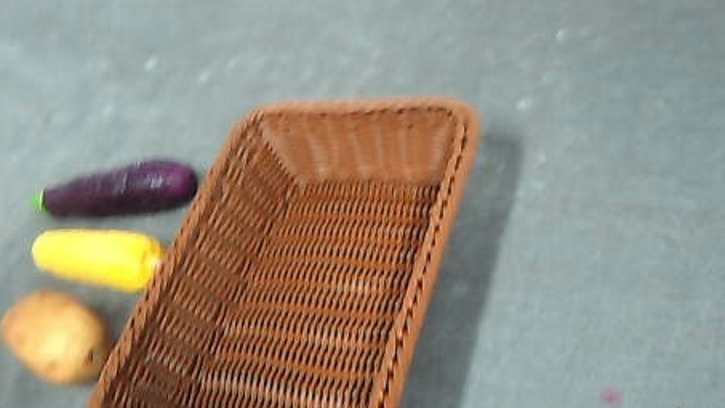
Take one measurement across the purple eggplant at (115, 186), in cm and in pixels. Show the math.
Physical span ≈ 3.7 cm
Endpoints: (114, 169), (118, 214)
Span in pixels = √((118 - 114)² + (214 - 169)²) = 45 px
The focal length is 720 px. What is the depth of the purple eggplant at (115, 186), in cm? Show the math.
Depth = focal length · physical span / span in pixels = 720 · 3.7 / 45 = 59.2 cm
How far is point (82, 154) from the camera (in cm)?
68.2
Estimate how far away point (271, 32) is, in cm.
70.9
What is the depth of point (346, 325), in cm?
48.8
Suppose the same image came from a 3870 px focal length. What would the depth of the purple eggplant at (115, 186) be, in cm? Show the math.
Depth = focal length · physical span / span in pixels = 3870 · 3.7 / 45 = 318.2 cm
